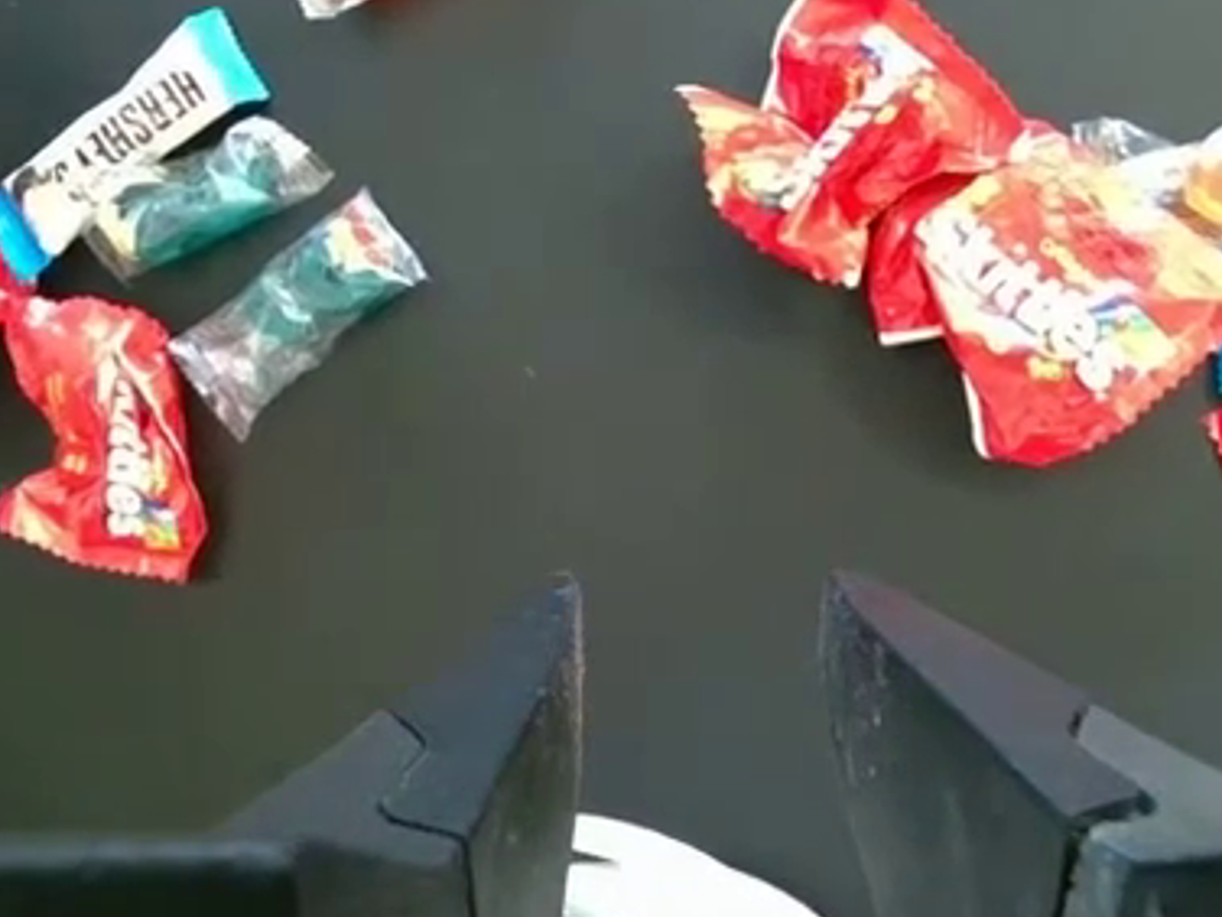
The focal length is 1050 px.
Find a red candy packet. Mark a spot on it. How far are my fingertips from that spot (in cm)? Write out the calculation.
Where the fingertips would meet: pixel (717, 614), depth ~ 10.9 cm
Red candy packet: pixel (108, 512), depth ~ 29.4 cm
Ahead = object depth - fingertip depth = 29.4 - 10.9 = 18.5 cm
Right of the fingertips ~ -15.3 cm
Down from the fingertips ~ 0.3 cm
Total distance = sqrt(ahead**2 + right**2 + down**2) = sqrt(18.5**2 + (-15.3)**2 + 0.3**2) = 24.0 cm
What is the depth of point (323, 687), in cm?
28.9
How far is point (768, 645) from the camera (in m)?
0.265
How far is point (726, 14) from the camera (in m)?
0.283
